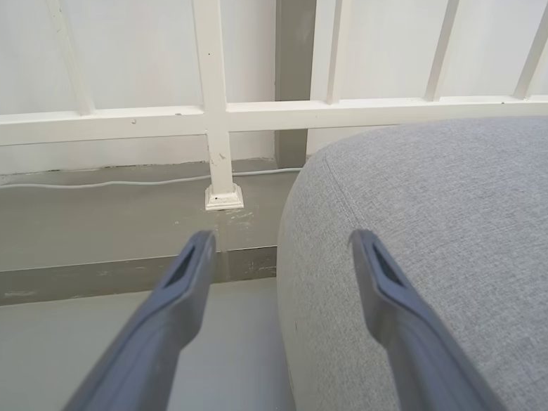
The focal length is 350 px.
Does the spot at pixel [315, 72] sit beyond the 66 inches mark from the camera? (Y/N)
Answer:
N
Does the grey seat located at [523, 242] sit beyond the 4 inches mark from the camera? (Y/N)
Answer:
Y
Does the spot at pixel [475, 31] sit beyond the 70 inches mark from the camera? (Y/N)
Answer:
N
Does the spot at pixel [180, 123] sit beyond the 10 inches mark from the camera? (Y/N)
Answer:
Y
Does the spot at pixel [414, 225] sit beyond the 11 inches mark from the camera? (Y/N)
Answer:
N
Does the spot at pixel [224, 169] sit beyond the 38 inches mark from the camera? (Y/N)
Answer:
N
